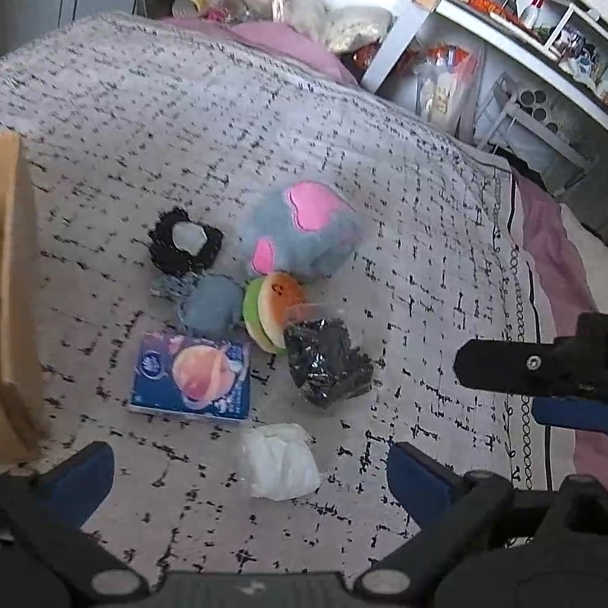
Width of the plush ball at pixel column 299, row 230 please. In cm, please. Tell me briefly.
roughly 9.2 cm
Give me the range from the camera to the bedspread at pixel column 137, row 118. In cm, please. Tell me briefly.
Maybe 46.9 cm.
Give me the depth of the plush ball at pixel column 299, row 230. In cm, please. Tell me briefly.
Roughly 32.5 cm.
